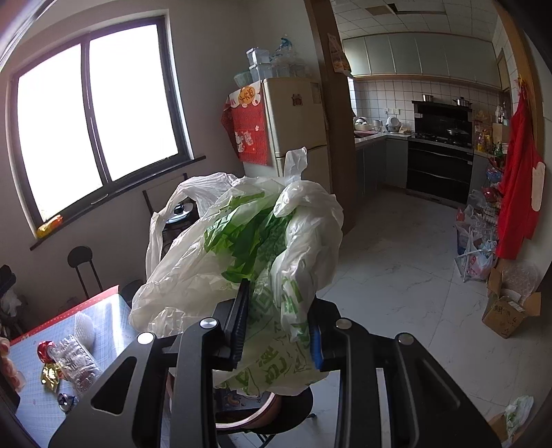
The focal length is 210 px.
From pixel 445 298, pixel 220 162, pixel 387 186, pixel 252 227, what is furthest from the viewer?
pixel 387 186

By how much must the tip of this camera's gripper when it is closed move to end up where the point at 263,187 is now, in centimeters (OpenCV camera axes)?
(-0.8, -6.3, 0.2)

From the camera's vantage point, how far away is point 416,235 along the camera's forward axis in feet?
5.661

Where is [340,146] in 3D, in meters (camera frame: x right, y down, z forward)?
(0.516, -0.656, 1.533)

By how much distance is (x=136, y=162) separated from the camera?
4.328 ft

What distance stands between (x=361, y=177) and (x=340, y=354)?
2310 mm

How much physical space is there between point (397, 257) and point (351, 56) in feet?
9.419

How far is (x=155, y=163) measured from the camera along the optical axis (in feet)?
4.633

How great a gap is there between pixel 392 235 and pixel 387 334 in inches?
42.38

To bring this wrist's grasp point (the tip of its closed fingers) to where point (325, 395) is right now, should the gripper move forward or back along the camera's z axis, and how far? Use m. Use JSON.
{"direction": "forward", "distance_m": 0.651}

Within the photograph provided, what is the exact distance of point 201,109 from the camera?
1373 millimetres

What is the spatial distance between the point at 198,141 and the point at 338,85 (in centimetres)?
116.2

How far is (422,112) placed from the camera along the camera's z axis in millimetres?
2055

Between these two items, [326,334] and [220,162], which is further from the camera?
[220,162]

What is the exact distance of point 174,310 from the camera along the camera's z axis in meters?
0.106

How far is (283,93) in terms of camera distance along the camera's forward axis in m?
1.091

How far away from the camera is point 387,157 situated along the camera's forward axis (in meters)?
2.467

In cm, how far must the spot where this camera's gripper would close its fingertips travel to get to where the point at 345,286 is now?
141.0

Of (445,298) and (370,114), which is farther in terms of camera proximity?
(370,114)

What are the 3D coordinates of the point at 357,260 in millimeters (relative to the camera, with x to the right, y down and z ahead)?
(664, 247, 1617)

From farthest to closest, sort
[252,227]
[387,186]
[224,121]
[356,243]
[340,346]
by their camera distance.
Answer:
[387,186] > [356,243] > [224,121] > [252,227] > [340,346]

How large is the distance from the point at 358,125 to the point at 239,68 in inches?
76.49

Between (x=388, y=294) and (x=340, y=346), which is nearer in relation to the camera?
(x=340, y=346)

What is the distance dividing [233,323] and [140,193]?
154.9 centimetres

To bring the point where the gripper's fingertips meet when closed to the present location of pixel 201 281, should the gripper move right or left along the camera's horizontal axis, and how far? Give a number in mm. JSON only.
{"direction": "left", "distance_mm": 44}

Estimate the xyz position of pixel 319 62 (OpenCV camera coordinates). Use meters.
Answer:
(0.327, -1.230, 1.181)

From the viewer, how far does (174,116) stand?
1386 millimetres
